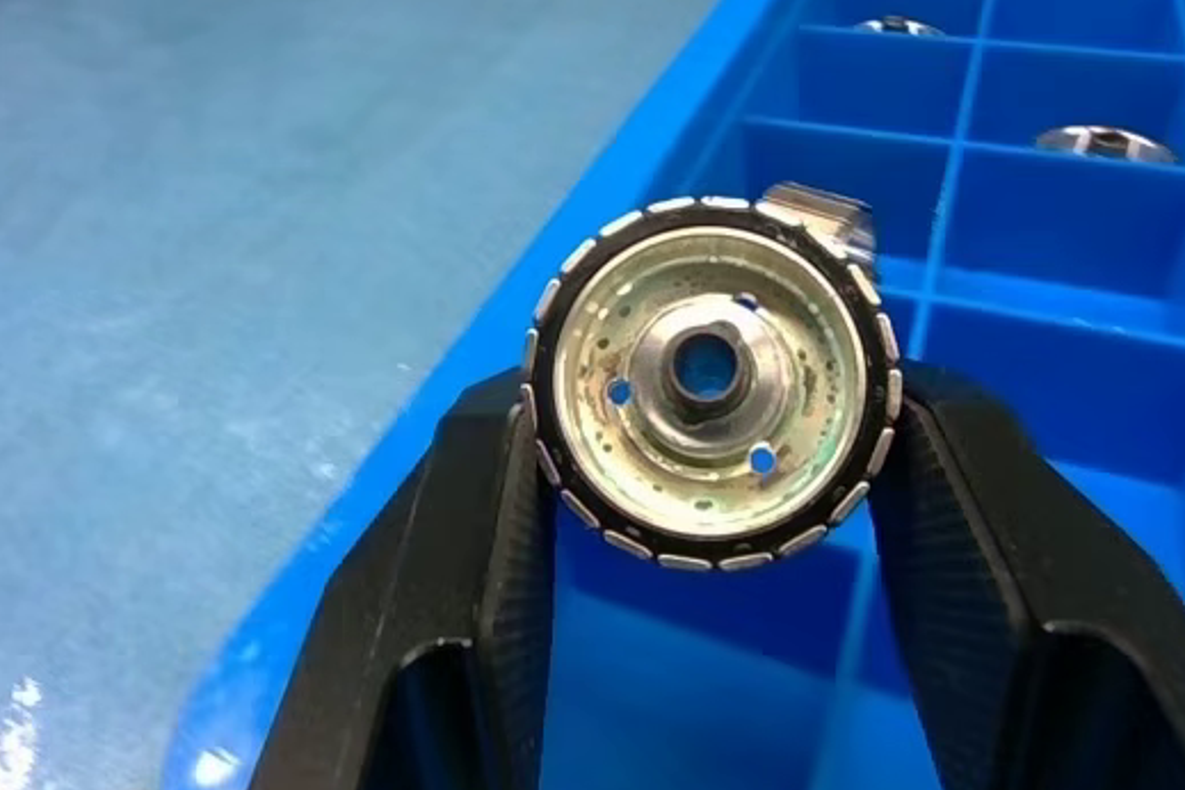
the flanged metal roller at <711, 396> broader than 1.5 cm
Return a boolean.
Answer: true
